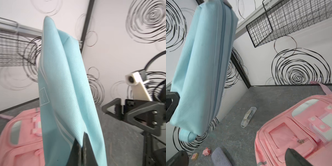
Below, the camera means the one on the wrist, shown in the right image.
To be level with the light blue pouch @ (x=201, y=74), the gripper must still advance 10.6cm.
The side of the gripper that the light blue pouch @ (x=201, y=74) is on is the left.
